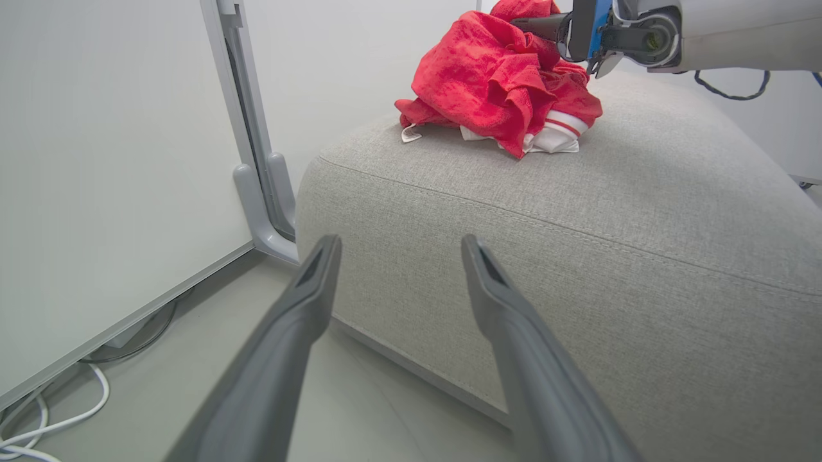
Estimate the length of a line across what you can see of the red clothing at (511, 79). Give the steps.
Actual span ~ 17.3 cm
Opposite edges: (413, 79), (588, 79)
Span in pixels = 588 - 413 = 175 px
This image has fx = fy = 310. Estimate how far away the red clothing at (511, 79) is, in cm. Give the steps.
Distance = focal length * actual span / span in pixels = 310 * 17.3 / 175 = 30.6 cm
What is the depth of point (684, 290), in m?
0.21
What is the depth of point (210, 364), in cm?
51.2
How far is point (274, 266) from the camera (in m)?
0.72
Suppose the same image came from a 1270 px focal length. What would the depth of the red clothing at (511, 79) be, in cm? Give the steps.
Distance = focal length * actual span / span in pixels = 1270 * 17.3 / 175 = 125.5 cm
